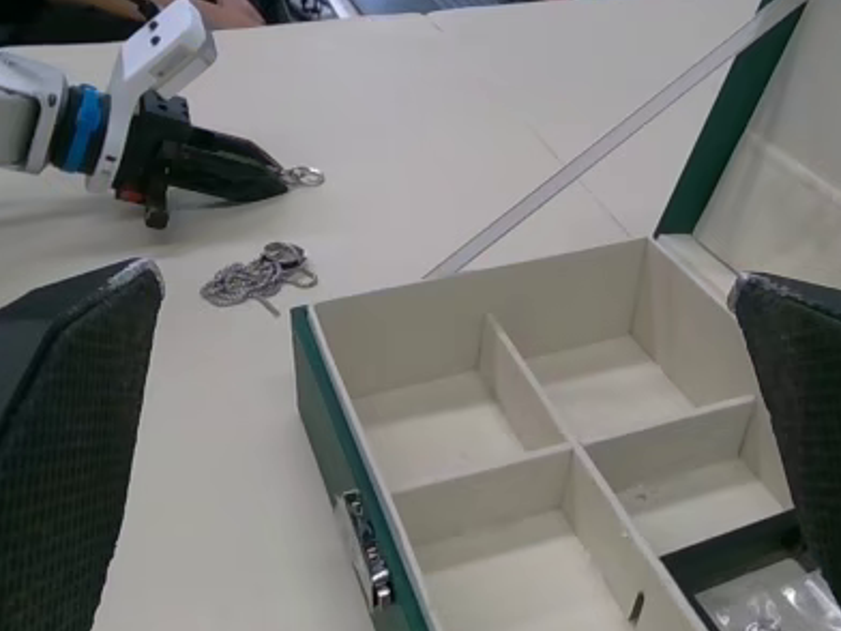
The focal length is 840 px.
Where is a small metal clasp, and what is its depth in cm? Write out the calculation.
Pixel: (359, 537)
Edges: (343, 495), (385, 607)
Apparent size = √((385 − 343)² + (607 − 495)²) = 120 px
Actual size ≈ 3.5 cm
Depth = focal length × actual size ÷ apparent size = 840 × 3.5 ÷ 120 = 24.5 cm
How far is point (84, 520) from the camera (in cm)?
7.7
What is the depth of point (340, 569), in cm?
30.4
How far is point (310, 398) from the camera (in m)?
0.328
